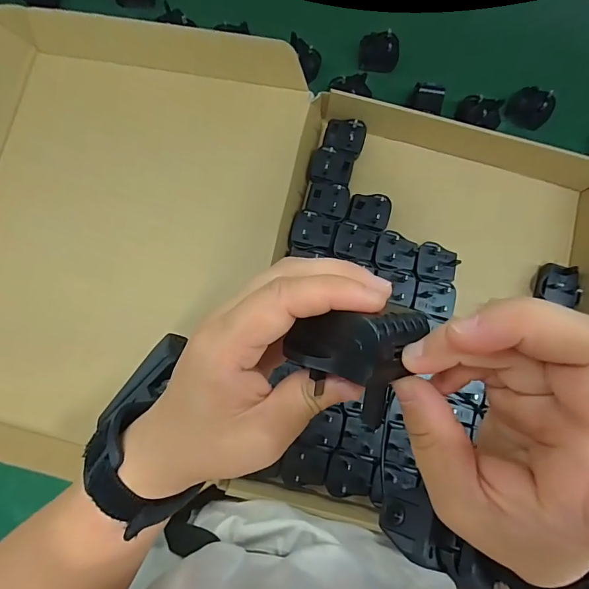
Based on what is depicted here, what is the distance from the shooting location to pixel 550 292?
0.475 meters

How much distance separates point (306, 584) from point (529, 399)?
19.1cm

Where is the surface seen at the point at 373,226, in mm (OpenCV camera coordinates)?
(94, -81, 477)

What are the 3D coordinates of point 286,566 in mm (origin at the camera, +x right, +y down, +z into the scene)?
(-5, 176, 259)

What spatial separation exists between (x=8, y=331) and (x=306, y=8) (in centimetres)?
75.6

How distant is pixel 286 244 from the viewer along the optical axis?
475 millimetres

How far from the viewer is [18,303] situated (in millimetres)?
513

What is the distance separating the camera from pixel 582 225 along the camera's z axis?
0.504 m

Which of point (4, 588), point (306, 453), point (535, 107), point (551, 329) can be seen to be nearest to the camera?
point (551, 329)

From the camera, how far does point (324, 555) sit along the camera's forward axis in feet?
0.895

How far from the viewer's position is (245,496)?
15.16 inches

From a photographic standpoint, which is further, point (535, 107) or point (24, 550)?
point (535, 107)

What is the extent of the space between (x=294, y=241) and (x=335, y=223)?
0.176 ft

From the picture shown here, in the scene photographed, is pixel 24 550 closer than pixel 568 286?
Yes

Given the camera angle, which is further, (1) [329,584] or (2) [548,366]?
(1) [329,584]

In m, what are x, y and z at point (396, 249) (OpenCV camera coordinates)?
(0.122, -0.054, 0.476)

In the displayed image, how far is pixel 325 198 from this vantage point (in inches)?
18.89

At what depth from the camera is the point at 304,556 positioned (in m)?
0.270

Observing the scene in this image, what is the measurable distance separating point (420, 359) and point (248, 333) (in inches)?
2.46

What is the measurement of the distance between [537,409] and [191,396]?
0.124 metres

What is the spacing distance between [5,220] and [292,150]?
362mm

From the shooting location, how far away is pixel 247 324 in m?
0.147

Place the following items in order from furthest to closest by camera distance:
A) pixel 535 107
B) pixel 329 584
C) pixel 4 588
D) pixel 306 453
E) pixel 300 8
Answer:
pixel 300 8, pixel 535 107, pixel 306 453, pixel 329 584, pixel 4 588
